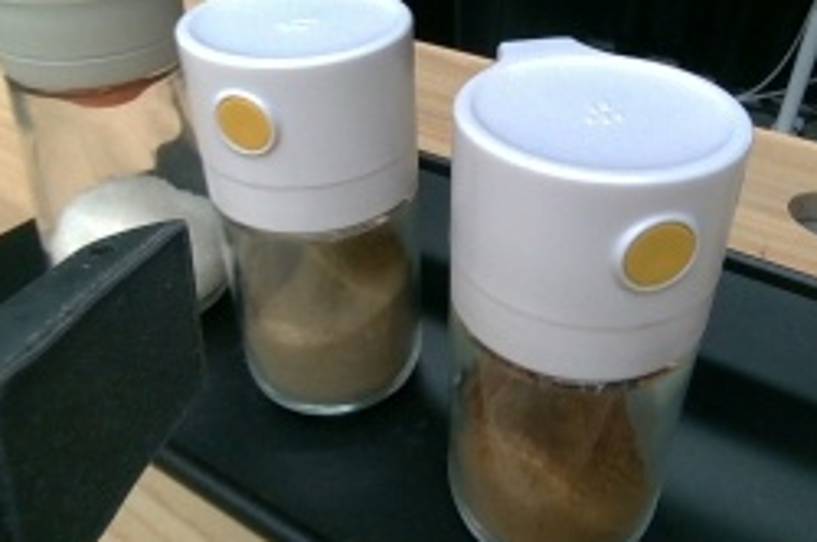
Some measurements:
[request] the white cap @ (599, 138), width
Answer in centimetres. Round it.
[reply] 5 centimetres
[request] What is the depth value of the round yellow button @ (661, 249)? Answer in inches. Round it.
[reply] 5 inches
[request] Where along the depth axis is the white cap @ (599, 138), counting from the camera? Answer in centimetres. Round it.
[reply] 13 centimetres
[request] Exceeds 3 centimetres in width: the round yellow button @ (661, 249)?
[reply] no
